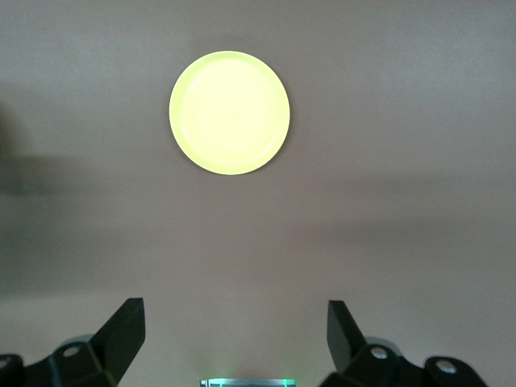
For the yellow plate, the width is 187 mm.
The range from the camera to the yellow plate is 492 mm.
